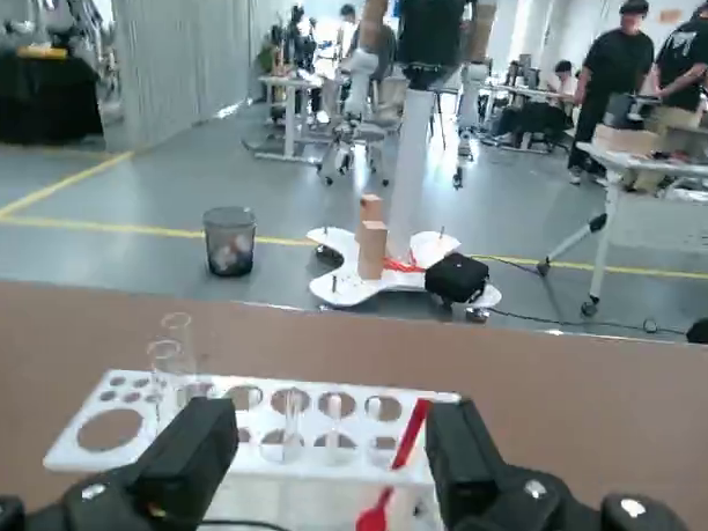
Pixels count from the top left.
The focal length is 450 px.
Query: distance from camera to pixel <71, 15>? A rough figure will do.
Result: 4.8 m
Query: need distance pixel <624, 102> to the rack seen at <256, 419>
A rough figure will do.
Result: 2.4 m
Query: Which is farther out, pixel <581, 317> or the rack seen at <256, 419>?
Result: pixel <581, 317>
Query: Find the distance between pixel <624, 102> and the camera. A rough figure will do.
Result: 2.0 m
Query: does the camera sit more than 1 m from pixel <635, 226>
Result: yep
